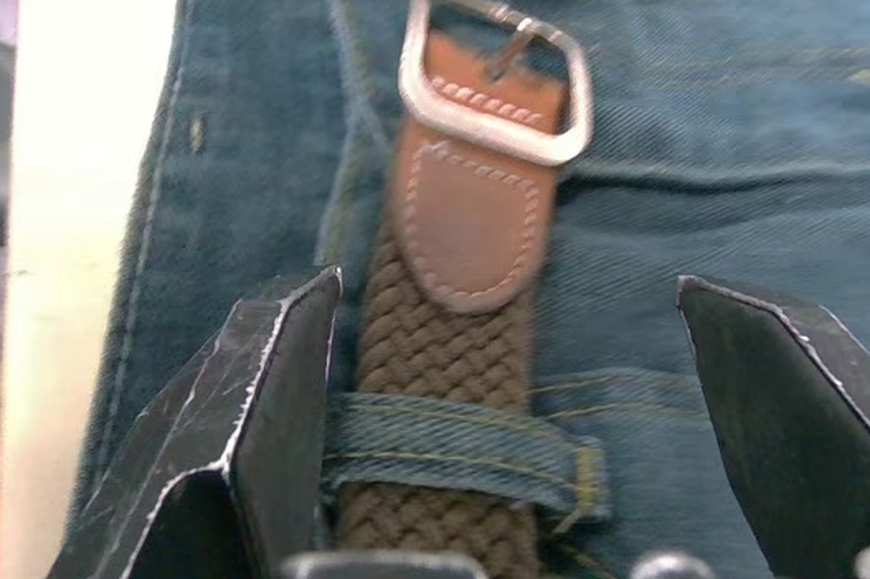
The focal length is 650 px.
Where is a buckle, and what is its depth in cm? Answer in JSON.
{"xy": [444, 116], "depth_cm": 12.1}
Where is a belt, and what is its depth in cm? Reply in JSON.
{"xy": [492, 127], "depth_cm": 12.2}
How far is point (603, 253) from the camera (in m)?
0.131
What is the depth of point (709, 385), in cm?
9.5
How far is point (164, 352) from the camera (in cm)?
10.9
